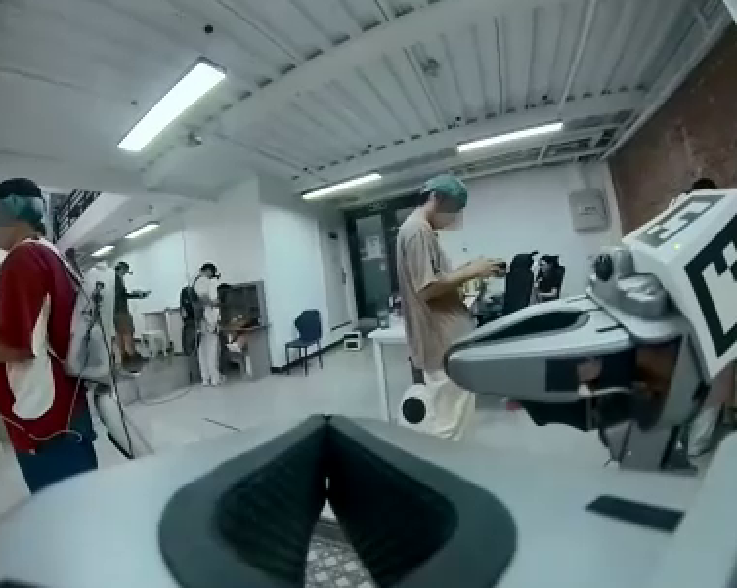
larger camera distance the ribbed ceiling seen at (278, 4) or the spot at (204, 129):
The spot at (204, 129)
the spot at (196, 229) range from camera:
409cm
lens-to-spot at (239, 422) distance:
241cm
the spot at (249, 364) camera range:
351cm
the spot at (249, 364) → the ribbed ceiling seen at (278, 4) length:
365cm
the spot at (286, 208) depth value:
411cm
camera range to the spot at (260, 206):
366cm
